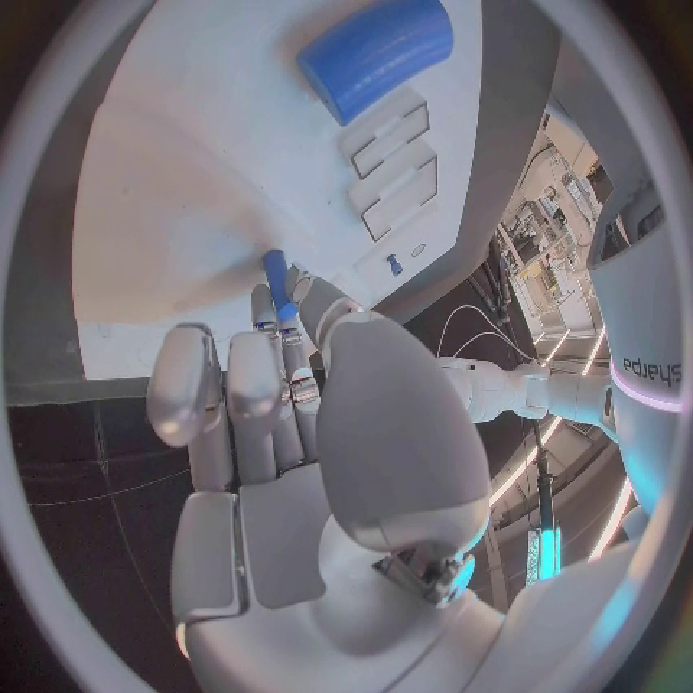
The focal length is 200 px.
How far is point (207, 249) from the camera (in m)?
0.106
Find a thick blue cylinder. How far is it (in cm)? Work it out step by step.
Pixel: (275, 263)
Endpoints: (271, 250), (287, 317)
Span in pixels = √((287 − 271)² + (317 − 250)²) = 69 px
Real span ≈ 4.4 cm
Distance from the camera = focal length × real span / span in pixels = 200 × 4.4 / 69 = 12.8 cm
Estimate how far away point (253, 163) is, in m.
0.081
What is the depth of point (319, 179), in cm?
11.0
